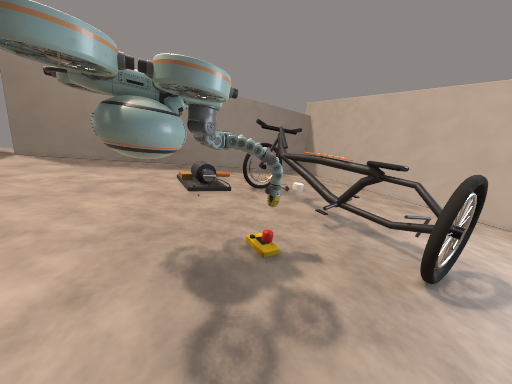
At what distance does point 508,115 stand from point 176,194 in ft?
13.72

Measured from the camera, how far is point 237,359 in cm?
59.6

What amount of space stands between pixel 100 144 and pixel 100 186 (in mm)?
1652

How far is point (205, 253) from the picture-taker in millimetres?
1100

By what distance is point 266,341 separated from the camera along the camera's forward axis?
0.66 meters

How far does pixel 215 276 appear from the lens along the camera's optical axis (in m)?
0.93

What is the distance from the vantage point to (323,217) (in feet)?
6.51

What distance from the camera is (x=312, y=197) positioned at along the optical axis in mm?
2740

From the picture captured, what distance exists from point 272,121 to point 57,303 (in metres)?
4.57

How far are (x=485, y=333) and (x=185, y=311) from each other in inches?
49.67

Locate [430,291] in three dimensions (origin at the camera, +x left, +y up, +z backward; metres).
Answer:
(-0.950, -0.542, -1.058)

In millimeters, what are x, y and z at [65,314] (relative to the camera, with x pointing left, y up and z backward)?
(642, -413, -654)

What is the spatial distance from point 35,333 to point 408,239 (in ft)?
7.65

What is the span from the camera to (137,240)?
112.8 cm

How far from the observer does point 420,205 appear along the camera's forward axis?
3.24 m

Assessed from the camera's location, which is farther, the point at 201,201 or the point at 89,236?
the point at 201,201

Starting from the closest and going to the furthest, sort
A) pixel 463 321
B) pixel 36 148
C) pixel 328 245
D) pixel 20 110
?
pixel 463 321, pixel 328 245, pixel 20 110, pixel 36 148

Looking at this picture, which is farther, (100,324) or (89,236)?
(89,236)

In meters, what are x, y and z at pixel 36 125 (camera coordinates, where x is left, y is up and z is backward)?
(3.029, 0.918, -2.681)

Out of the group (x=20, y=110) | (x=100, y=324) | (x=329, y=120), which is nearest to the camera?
(x=100, y=324)

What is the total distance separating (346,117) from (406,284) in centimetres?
407.6

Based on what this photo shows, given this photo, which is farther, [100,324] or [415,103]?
[415,103]

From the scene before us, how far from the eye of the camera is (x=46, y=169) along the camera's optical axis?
2.22m
